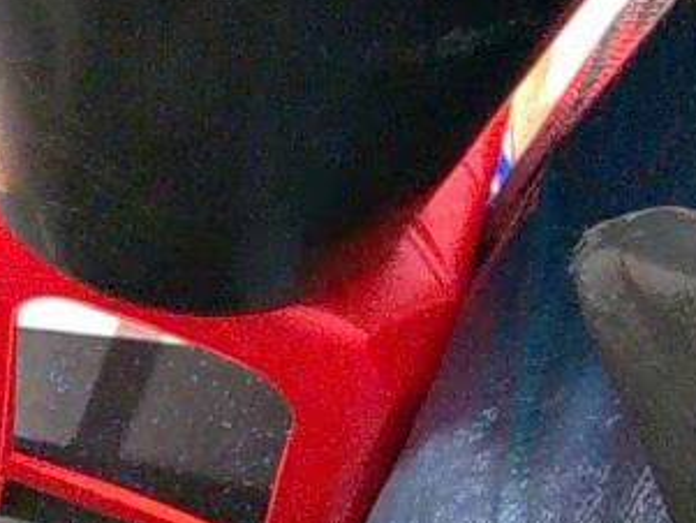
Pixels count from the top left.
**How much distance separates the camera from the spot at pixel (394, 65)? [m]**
0.250 m

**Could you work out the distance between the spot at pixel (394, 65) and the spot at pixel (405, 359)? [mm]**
205 mm

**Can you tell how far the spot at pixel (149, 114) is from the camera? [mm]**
266 mm

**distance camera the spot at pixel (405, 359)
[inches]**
17.0 in

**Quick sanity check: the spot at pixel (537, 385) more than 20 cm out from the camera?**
Yes

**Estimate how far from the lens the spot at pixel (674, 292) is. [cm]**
8.7 cm

